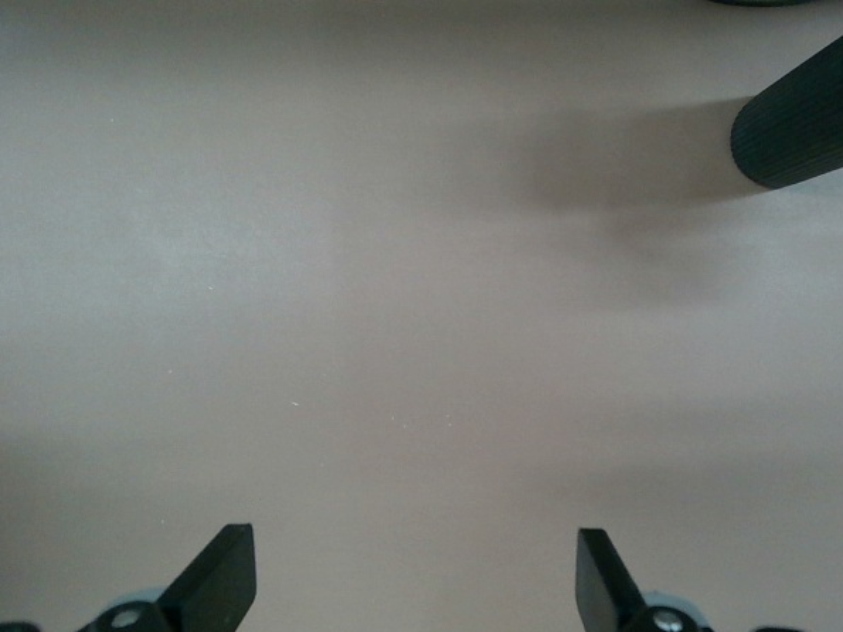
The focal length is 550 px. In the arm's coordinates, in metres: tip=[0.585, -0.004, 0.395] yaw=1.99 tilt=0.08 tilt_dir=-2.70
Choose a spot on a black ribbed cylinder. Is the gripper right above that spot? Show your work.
Black ribbed cylinder: at (836, 112)
Where the gripper would land: (443, 384)
Offset right in the picture ≈ 0.300 m
Offset up in the picture ≈ 0.216 m
Picture right, in the arm's axes = (cos(yaw), sin(yaw)) = (cos(1.99), sin(1.99)) = (-0.407, 0.913)
Picture up, in the arm's axes = (-sin(yaw), cos(yaw)) = (-0.913, -0.407)
Move = offset right * picture right + offset up * picture up = 0.300 * (-0.407, 0.913) + 0.216 * (-0.913, -0.407) = (-0.319, 0.186) m
Target = tip + move = (0.585, -0.004) + (-0.319, 0.186) = (0.266, 0.182) m
Length of the move = sqrt((-0.319)^2 + 0.186^2) = 0.369 m
Lined up (within 0.02 m)? 0.369 >= 0.02, so no
